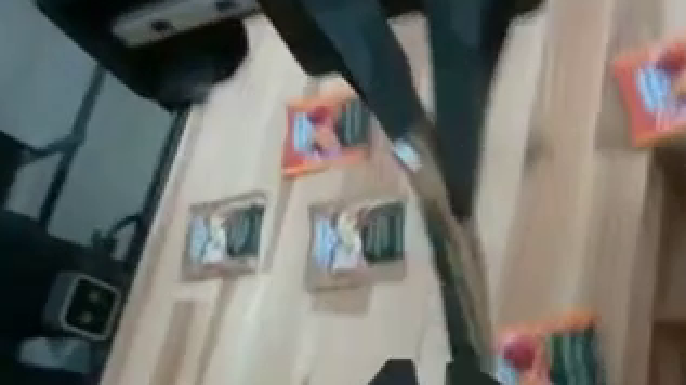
Input: Report the point-to-point distance between the spot at (x=464, y=176) and the spot at (x=490, y=24).
A. 13.8cm
B. 4.0cm
C. 7.4cm
D. 25.8cm
Output: B
Input: How far away from the viewer does the spot at (x=518, y=94) sit?
A. 101.0cm
B. 46.9cm
C. 217.6cm
D. 21.8cm
Output: B
Input: Which sits in front relative to the camera, the spot at (x=340, y=321) or the spot at (x=122, y=130)?
A. the spot at (x=340, y=321)
B. the spot at (x=122, y=130)
Output: A
Input: How far is the spot at (x=161, y=377) from me, looking through this camera?
A. 34.0cm
B. 51.9cm
Output: B
